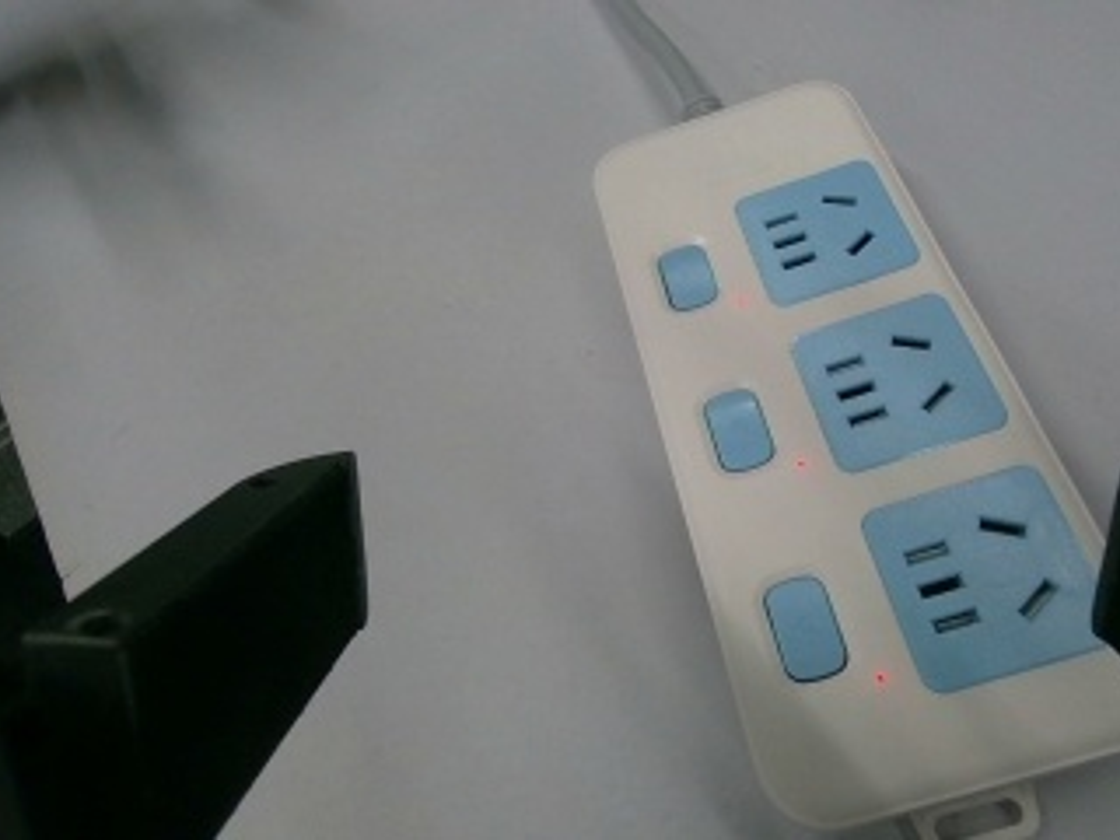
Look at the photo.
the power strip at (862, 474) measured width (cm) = 6.8
